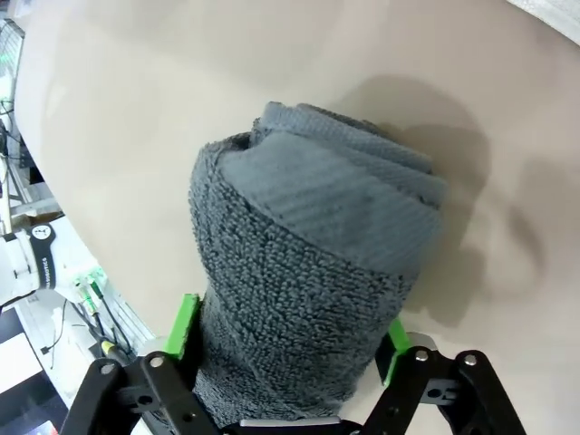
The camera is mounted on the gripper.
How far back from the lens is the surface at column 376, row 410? 7.5 cm.
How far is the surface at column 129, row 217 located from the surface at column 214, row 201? 19.1 cm.
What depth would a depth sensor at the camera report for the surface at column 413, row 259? 9.0 cm.
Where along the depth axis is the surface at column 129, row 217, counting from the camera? 24.5 cm.
